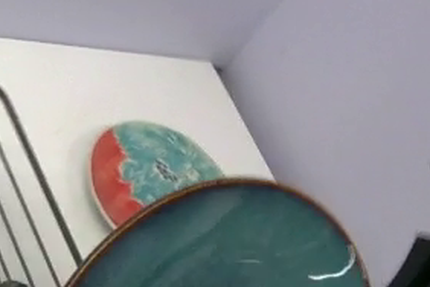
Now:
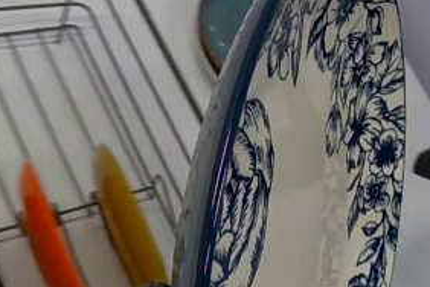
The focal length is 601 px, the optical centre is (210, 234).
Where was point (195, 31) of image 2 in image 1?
[80, 163]
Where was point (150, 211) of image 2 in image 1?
out of view
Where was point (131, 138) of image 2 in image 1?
[6, 270]
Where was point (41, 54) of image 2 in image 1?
out of view
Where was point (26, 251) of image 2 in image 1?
out of view
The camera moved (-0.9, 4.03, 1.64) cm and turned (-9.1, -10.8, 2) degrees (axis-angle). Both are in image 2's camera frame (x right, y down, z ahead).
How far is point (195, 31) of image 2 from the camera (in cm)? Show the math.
Match in image 1: (80, 163)
Lens distortion: small
Without the rotation = (80, 163) rotated by (9.1, 10.8, -2) degrees = (189, 69)
Shift in y = 69 − 31 = 38 px
Pixels from centre = 69 − 234 = -165 px
Depth = (focal length × move down − pixels from centre × move ahead) / shift = (601 × 4.03 − (-165) × 1.64) / 38 = (2422.03 − (-270.6)) / 38 = 2692.63 / 38 = 70.9 cm
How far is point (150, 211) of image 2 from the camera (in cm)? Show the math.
Match in image 1: out of view, so can't triangulate
Depth by eye ≈ 57.2 cm
